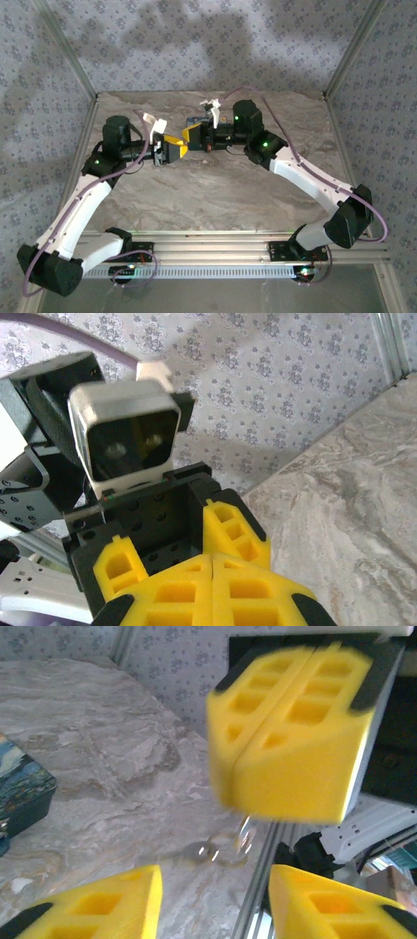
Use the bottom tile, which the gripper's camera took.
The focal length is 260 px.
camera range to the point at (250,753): 2in
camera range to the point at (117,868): 16in
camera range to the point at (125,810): 19in
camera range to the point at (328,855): 18in
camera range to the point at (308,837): 19in
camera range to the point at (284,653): 3in
